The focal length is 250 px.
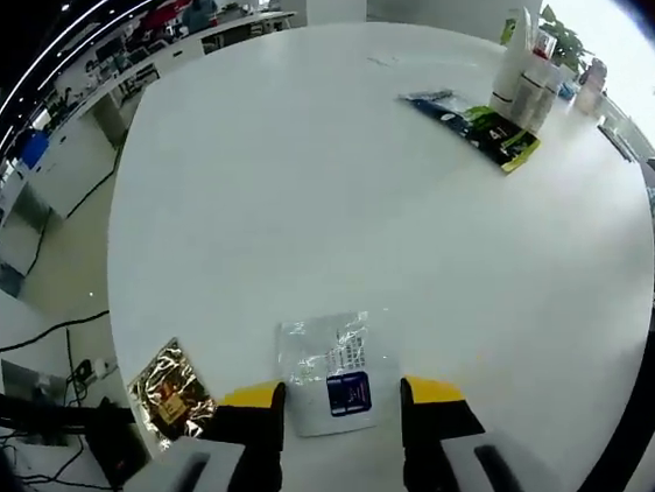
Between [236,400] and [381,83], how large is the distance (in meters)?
0.370

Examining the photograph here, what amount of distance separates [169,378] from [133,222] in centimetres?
15.7

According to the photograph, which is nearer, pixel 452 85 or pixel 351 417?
pixel 351 417

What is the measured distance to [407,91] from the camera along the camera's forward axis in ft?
0.885

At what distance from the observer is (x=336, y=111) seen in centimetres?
24.2

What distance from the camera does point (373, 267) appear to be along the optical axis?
0.147 meters

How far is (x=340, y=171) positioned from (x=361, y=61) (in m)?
0.312

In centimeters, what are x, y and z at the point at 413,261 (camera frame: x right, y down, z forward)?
(5.3, 0.9, 14.8)

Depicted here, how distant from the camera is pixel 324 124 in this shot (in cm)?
22.8

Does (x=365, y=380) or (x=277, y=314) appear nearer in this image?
(x=365, y=380)

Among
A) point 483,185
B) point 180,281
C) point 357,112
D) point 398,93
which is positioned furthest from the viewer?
point 398,93

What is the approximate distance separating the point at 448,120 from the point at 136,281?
0.337 m

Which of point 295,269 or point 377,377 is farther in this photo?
point 295,269

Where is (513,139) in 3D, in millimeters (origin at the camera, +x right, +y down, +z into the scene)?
(214, -133, 209)

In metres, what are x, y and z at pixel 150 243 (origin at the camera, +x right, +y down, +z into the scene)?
(-0.150, -0.007, 0.171)

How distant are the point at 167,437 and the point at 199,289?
10.6cm

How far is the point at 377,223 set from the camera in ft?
0.536

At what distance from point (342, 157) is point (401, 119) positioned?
0.095m

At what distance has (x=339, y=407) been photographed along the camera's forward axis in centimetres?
10.8

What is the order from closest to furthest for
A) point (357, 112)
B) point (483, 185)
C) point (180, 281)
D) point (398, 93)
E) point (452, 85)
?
point (180, 281) < point (483, 185) < point (357, 112) < point (398, 93) < point (452, 85)

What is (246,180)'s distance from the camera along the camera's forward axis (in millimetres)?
194

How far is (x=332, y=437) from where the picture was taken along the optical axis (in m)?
0.099

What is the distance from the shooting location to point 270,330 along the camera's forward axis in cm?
13.2
